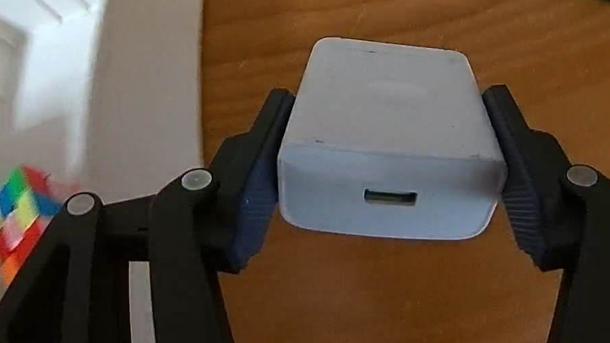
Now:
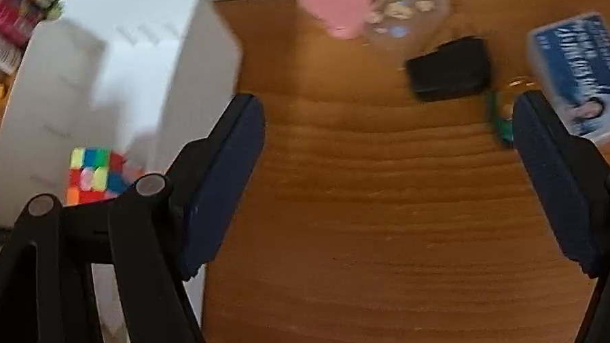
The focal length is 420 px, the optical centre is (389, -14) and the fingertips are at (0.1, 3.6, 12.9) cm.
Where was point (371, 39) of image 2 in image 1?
out of view
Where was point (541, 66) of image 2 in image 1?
out of view
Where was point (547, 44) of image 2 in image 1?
out of view
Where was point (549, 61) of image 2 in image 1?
out of view
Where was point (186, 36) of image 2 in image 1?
out of view
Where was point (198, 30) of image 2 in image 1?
out of view
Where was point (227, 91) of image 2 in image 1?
[193, 32]
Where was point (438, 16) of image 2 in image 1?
out of view
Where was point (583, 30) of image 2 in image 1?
out of view
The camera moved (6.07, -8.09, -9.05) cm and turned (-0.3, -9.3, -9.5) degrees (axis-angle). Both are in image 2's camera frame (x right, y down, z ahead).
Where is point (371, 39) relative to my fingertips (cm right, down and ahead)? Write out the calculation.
Same point in image 1: out of view, so can't triangulate
Estimated depth ~ 30.9 cm
Right of the camera = (x - centre x) * depth / focal length = (371 - 389) * 30.9 / 420 = -1.3 cm
Down from the camera = (y - centre y) * depth / focal length = (39 - (-14)) * 30.9 / 420 = 3.9 cm
Offset = (right, down, depth) - fingertips = (-1.3, 3.9, 30.9) - (0.1, 3.6, 12.9) = (-1.4, 0.3, 18.0) cm
Between the fingers? no
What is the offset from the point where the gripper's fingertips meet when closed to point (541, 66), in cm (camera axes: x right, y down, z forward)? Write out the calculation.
Same point in image 1: out of view, so can't triangulate
Estimated depth ~ 26.0 cm
Right of the camera ~ 10.0 cm
Down from the camera ~ 5.3 cm
Offset = (right, down, depth) - fingertips = (10.0, 5.3, 26.0) - (0.1, 3.6, 12.9) = (9.9, 1.7, 13.1) cm
Between the fingers? no
